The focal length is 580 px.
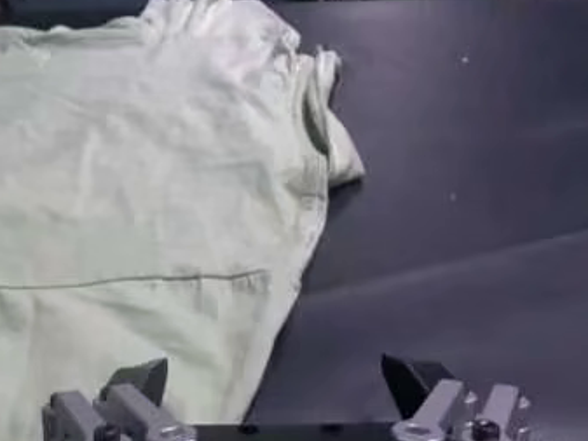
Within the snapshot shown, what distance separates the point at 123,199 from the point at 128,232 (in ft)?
0.121

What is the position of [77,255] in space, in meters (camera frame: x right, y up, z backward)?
(-0.125, -0.020, -0.322)

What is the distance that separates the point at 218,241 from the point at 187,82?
0.217 metres

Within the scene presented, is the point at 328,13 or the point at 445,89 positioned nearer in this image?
the point at 445,89

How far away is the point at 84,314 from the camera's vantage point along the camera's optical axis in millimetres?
283

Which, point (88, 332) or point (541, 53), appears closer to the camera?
point (88, 332)

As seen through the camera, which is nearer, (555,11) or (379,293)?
(379,293)

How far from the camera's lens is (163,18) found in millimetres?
631

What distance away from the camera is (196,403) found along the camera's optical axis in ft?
0.800

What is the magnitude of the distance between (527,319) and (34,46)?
53.7 cm

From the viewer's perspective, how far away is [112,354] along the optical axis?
0.860ft

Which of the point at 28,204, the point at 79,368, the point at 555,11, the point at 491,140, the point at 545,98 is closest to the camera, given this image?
the point at 79,368

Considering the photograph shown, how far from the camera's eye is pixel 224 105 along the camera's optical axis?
46.0 centimetres

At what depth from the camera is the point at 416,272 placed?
314mm

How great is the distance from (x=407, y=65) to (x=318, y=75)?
0.097 metres

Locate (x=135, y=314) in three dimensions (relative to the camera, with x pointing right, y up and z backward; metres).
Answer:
(-0.080, -0.047, -0.282)

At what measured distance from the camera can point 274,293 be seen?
0.290 m

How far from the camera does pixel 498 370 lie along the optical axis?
0.263 meters

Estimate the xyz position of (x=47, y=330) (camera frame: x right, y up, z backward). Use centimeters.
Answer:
(-12.2, -5.5, -27.5)

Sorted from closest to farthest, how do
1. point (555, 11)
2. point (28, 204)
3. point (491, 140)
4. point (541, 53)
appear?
point (28, 204) → point (491, 140) → point (541, 53) → point (555, 11)

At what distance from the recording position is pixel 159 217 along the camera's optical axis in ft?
1.152

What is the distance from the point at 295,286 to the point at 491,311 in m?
0.098

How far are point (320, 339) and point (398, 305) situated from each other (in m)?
0.046
